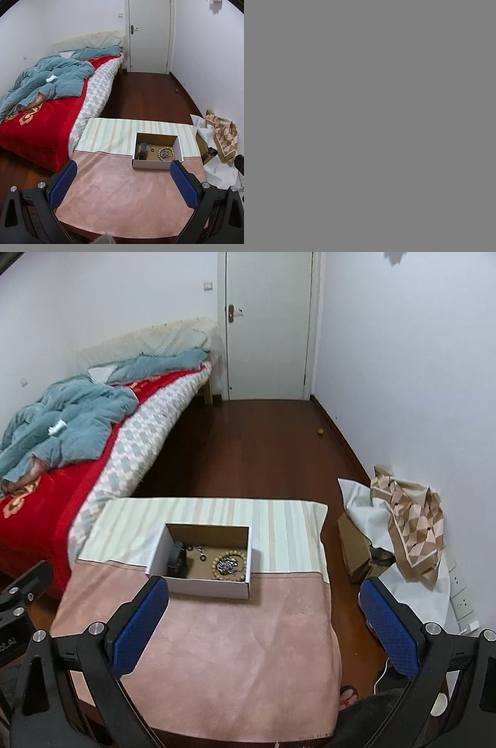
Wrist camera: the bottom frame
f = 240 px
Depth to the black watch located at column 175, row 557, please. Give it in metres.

0.414 m.

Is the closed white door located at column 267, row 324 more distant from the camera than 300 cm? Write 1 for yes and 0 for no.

0

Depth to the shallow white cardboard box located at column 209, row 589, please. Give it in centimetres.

38.2 cm.

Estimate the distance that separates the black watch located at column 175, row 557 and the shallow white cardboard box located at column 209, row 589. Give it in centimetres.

8.7 cm.

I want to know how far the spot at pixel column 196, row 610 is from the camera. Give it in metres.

0.389 m.

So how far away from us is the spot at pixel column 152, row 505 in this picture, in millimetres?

588 mm.

